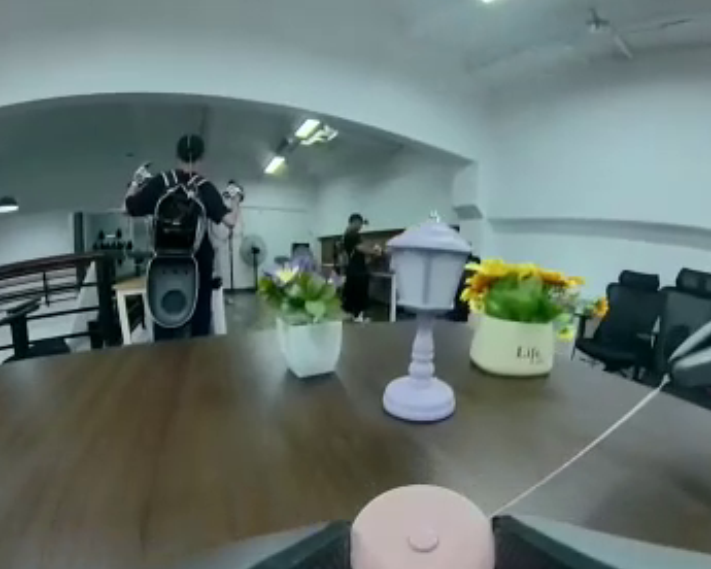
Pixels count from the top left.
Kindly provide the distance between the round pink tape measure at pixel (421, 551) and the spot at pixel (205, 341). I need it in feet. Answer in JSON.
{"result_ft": 1.8}

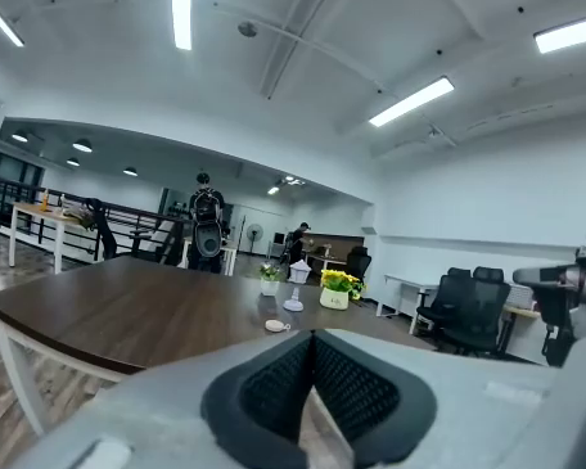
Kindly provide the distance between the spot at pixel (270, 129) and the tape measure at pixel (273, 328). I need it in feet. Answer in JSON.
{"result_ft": 10.5}

